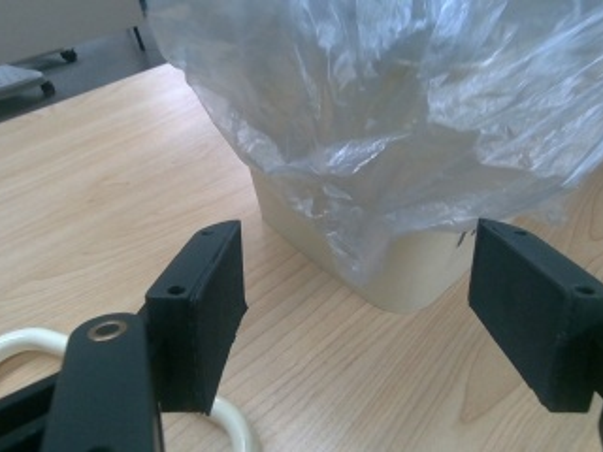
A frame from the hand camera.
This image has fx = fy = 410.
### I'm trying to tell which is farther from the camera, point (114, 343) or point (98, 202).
point (98, 202)

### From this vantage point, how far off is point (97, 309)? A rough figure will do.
0.24 m

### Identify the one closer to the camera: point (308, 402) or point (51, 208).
point (308, 402)

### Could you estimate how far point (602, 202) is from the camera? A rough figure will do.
0.28 m

